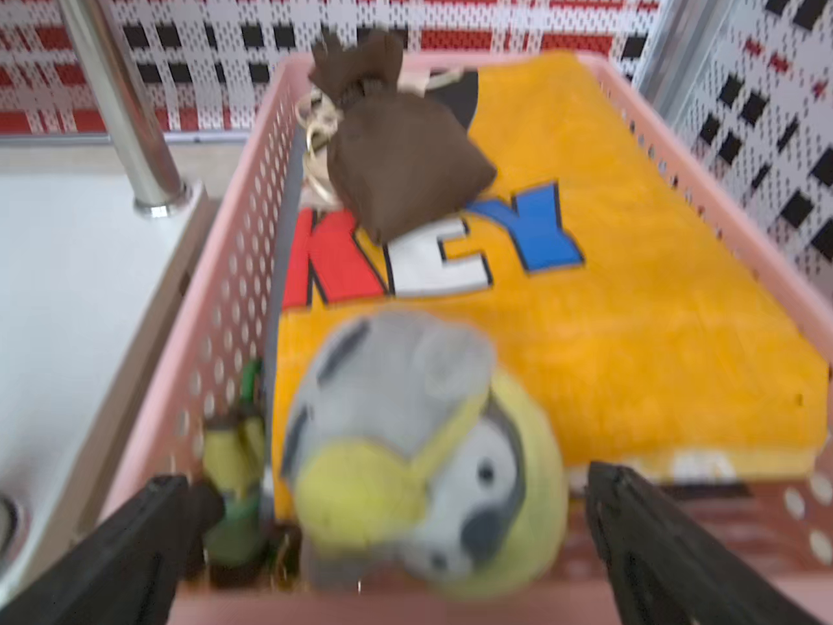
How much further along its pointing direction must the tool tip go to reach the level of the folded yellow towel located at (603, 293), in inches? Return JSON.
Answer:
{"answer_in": 3.8}
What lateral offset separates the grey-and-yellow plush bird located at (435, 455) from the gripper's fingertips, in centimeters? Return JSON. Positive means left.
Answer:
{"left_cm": -1.1}
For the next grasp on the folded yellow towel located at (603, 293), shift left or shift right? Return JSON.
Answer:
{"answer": "right"}
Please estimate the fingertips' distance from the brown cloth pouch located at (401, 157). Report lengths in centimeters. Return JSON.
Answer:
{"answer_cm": 15.1}
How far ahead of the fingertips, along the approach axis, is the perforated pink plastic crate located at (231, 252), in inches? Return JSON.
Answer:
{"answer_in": 4.9}
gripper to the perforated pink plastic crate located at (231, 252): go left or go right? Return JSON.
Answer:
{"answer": "left"}
